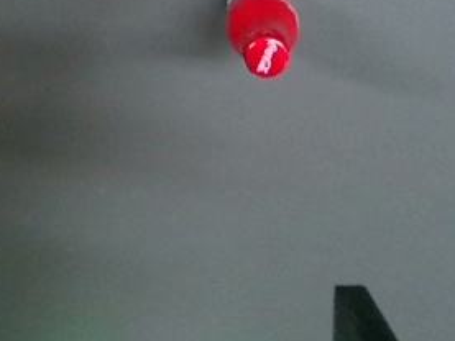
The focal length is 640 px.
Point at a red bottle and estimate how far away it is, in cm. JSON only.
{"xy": [263, 30], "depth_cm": 40.5}
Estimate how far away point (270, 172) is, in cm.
62.0
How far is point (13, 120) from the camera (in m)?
0.621
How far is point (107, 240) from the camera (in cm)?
65.5
